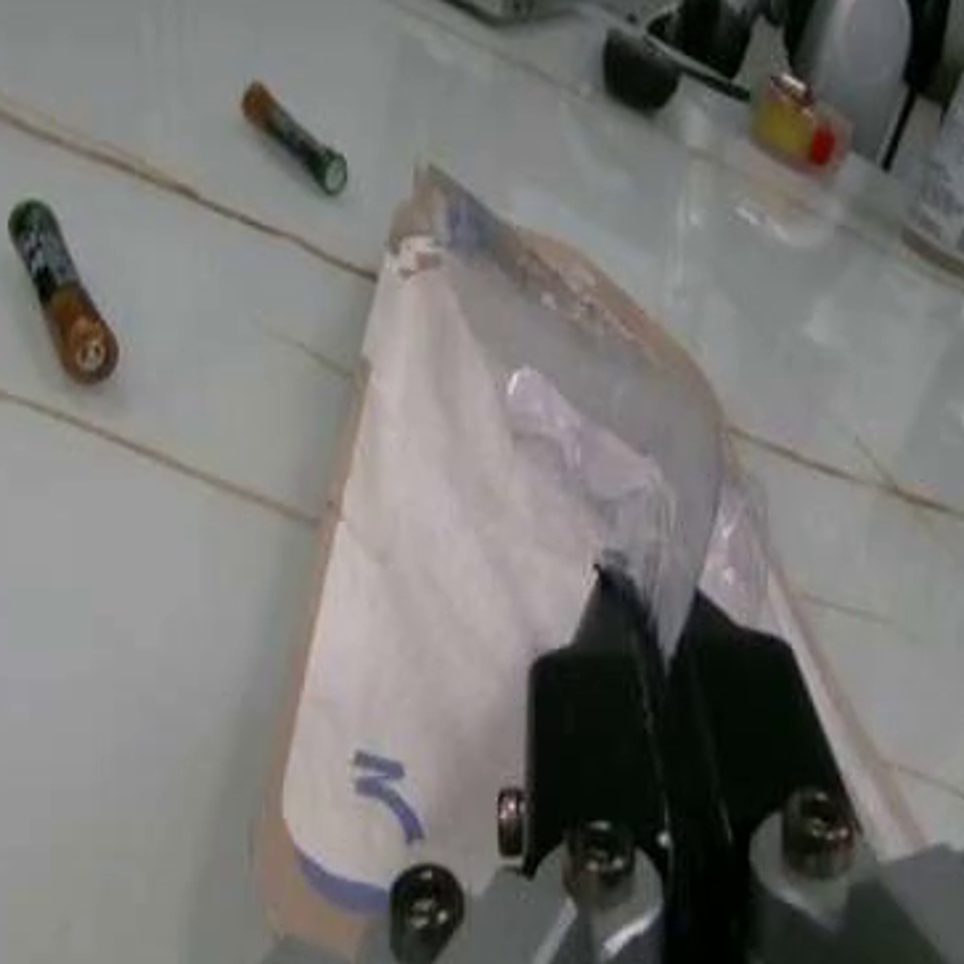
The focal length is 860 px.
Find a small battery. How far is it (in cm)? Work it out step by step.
Position in the image: (327, 168)
Opposite edges: (245, 91), (346, 184)
Span in the image = √((346 - 245)² + (184 - 91)²) = 137 px
Physical span ≈ 4.3 cm
Distance from the camera = focal length × physical span / span in the image = 860 × 4.3 / 137 = 27.0 cm
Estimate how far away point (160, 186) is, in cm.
22.7
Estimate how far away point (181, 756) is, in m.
0.122
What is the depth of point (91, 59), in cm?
26.5
